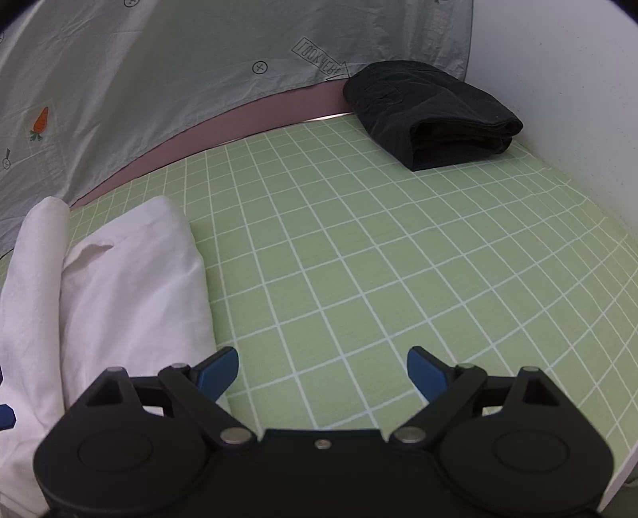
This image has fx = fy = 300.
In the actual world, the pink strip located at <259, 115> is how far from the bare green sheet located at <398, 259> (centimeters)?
42.0 cm
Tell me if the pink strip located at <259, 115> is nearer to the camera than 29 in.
Yes
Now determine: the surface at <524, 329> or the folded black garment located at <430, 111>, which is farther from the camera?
The folded black garment located at <430, 111>
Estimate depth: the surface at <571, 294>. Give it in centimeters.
24.0 cm
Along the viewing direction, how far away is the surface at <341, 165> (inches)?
16.2 in
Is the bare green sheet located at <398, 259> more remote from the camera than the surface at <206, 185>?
No
